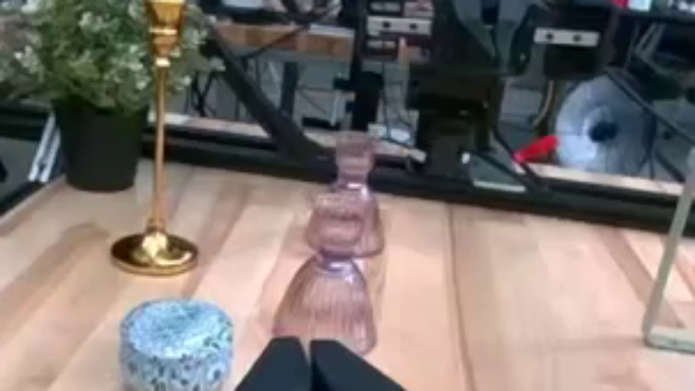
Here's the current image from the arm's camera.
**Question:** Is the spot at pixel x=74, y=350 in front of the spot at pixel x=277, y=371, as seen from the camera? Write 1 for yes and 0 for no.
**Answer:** 0

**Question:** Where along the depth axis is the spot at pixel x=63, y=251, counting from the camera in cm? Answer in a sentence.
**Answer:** The z-distance from the camera to the spot at pixel x=63, y=251 is 55.4cm.

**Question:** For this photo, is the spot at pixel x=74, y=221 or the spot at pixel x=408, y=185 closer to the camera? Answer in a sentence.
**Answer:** Looking at the spot at pixel x=74, y=221 and the spot at pixel x=408, y=185, what sits nearer the lens is the spot at pixel x=74, y=221.

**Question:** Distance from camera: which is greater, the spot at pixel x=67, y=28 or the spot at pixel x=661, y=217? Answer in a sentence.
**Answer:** Comparing how far the spot at pixel x=67, y=28 and the spot at pixel x=661, y=217 are from the camera, the farther is the spot at pixel x=661, y=217.

